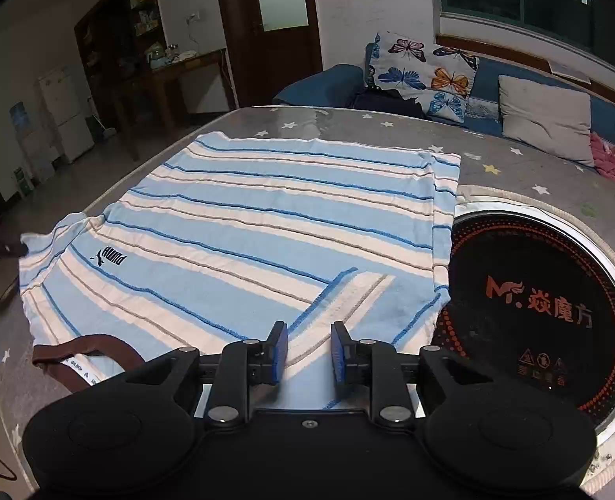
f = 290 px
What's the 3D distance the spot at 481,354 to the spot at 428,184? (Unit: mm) 194 millimetres
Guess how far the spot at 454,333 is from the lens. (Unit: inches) 7.2 inches
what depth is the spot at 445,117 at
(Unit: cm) 128.9 centimetres
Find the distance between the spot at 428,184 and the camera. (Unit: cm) 29.6 centimetres
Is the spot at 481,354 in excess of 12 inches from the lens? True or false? false
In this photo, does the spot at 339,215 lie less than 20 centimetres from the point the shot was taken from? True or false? false
